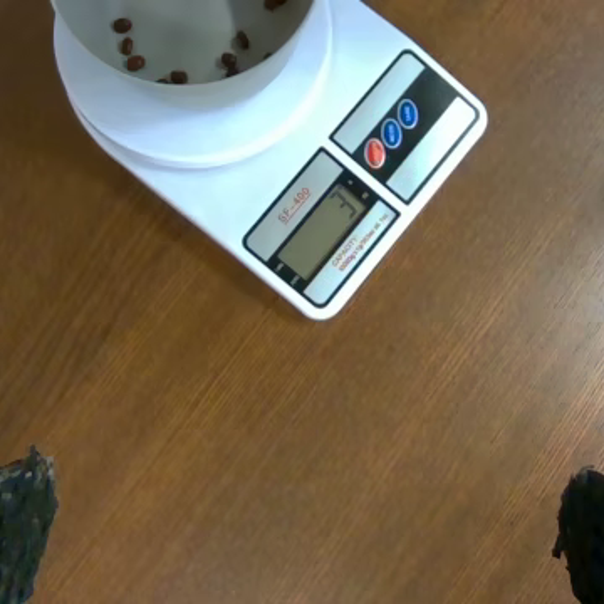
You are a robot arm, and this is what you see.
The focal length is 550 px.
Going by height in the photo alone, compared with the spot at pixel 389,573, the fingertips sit higher.
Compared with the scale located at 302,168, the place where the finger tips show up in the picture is lower.
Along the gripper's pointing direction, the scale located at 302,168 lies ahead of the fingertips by 220 mm.
